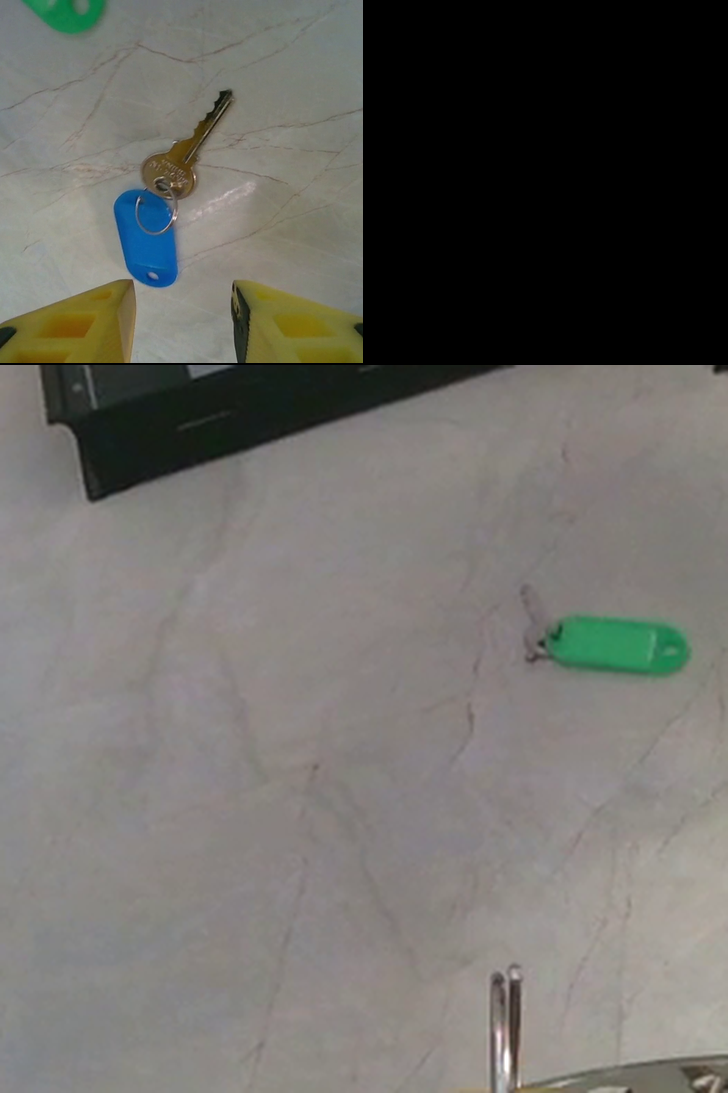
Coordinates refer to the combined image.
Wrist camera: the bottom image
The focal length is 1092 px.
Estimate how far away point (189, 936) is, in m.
0.327
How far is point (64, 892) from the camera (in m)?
0.343
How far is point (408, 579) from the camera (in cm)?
41.0
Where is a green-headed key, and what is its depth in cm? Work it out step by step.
Position in the image: (615, 648)
Opposite edges: (529, 622), (684, 663)
Apparent size = √((684 − 529)² + (663 − 622)²) = 160 px
Real size ≈ 5.8 cm
Distance = focal length × real size ÷ apparent size = 1092 × 5.8 ÷ 160 = 39.6 cm
